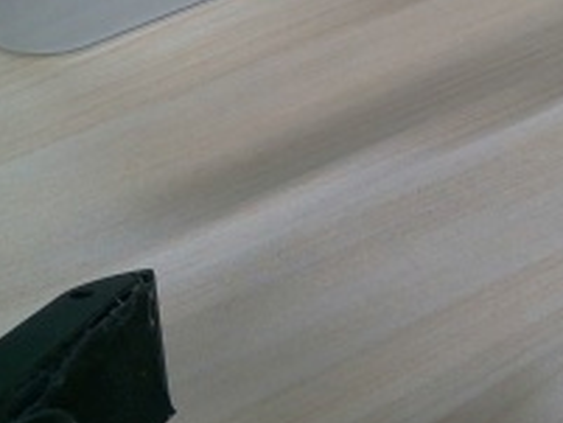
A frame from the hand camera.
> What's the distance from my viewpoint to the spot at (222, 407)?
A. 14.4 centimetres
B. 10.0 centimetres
A.
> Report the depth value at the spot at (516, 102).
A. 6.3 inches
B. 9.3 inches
A.
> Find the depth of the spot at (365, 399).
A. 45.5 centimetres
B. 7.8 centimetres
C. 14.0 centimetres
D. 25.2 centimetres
C.
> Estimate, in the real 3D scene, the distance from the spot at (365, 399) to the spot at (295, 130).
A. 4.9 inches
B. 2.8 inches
B.
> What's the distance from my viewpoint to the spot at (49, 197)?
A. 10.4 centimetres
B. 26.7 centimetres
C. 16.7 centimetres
C.
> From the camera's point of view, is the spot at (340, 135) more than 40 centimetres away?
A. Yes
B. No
B.
